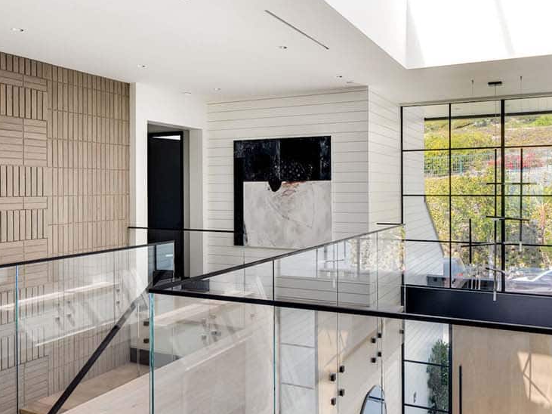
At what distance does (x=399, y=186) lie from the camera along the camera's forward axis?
9.64 metres

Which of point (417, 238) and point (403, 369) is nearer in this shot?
point (403, 369)

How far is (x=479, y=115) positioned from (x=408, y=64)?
2714mm

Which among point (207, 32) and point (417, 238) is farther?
point (417, 238)

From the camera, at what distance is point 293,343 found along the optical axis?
9.92ft

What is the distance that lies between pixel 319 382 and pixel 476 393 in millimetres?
987

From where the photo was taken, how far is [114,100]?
8033mm

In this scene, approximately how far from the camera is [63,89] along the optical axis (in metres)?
7.28

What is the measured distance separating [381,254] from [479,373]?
4562mm

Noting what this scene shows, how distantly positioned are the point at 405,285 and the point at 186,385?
188 inches

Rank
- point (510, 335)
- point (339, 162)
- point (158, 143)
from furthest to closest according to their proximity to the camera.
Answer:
point (158, 143), point (339, 162), point (510, 335)

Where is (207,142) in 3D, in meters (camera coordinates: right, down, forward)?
(-1.17, -1.12, 9.79)

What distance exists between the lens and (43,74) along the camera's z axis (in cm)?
705

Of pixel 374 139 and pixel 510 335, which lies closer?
pixel 510 335

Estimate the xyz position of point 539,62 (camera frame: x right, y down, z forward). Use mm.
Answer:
(3200, -1755, 6647)

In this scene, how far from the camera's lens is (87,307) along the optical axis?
600cm

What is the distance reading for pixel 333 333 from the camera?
114 inches

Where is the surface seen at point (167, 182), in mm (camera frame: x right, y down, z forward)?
(-1900, -440, 10053)

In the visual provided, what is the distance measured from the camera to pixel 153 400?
115 inches

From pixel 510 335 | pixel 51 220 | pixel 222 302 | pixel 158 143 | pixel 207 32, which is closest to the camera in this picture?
pixel 510 335

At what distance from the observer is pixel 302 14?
5041 millimetres

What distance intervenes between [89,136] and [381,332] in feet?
19.6

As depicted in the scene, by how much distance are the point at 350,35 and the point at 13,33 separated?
3356 millimetres
